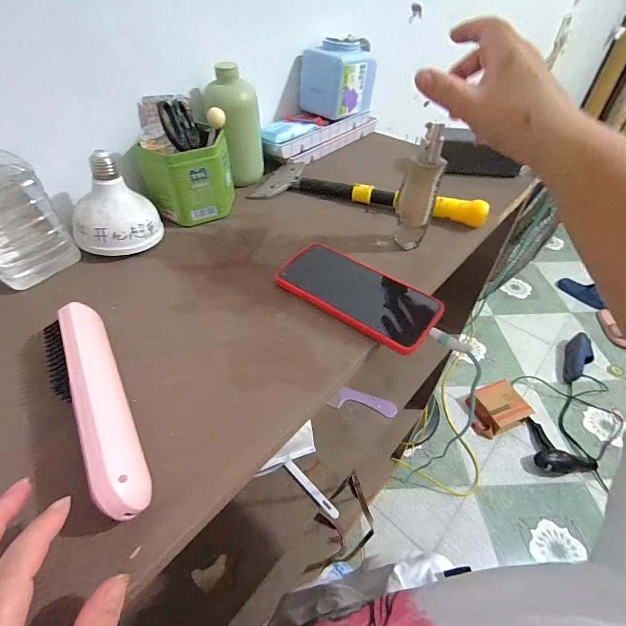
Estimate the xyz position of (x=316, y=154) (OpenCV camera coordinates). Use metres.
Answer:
(0.004, -0.260, 0.589)

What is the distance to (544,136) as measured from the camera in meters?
0.260

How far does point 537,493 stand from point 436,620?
141.6 cm

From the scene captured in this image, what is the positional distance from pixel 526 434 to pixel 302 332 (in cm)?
149.7

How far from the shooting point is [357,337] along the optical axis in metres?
0.338

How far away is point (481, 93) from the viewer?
0.269 m

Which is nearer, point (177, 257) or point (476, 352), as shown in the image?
point (177, 257)

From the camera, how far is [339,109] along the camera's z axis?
584mm

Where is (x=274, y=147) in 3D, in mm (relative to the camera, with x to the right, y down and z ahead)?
(-57, -243, 524)

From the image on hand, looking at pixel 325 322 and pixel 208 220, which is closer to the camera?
pixel 325 322

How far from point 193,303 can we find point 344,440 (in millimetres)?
407

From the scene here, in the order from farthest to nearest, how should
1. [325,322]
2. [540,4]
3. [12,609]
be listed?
[540,4] → [325,322] → [12,609]

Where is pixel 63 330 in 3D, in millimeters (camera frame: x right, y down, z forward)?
(-203, 14, 283)

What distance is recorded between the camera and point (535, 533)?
1.251m

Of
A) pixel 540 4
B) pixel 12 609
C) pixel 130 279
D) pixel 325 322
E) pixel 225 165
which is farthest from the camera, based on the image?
pixel 540 4

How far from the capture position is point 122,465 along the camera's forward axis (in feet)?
0.722

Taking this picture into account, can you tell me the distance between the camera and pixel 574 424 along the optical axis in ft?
5.190

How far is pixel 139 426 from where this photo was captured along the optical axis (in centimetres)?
26.4

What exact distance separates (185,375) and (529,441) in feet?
5.154

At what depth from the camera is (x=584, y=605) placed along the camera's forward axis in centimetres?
17.7

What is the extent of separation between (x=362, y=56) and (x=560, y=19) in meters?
1.585

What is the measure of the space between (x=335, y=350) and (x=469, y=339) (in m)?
1.694

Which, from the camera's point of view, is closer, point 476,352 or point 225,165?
point 225,165
